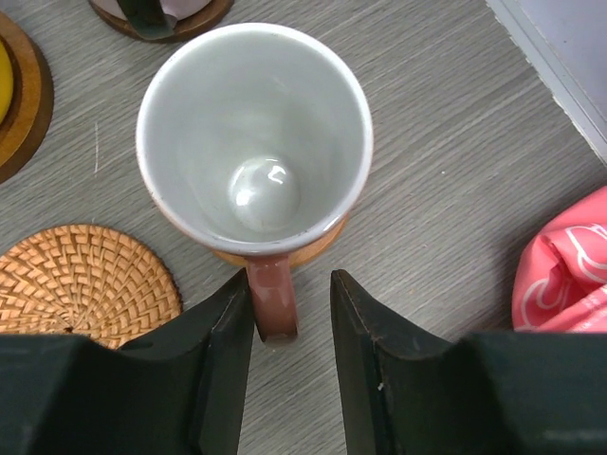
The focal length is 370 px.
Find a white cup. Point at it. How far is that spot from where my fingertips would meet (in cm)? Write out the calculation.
Where the fingertips would meet: at (293, 276), depth ≈ 14.9 cm
White cup: at (256, 127), depth ≈ 14.5 cm
Ahead = object depth - fingertip depth = 14.5 - 14.9 = -0.4 cm
Right of the fingertips ≈ -1.4 cm
Down from the fingertips ≈ -5.8 cm
Total distance = √(ahead² + right² + down²) = √((-0.4)² + (-1.4)² + (-5.8)²) = 6.0 cm
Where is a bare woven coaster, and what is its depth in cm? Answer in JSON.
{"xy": [77, 279], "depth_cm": 18.4}
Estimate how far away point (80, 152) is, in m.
0.197
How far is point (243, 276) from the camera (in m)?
0.132
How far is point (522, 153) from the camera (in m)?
0.208
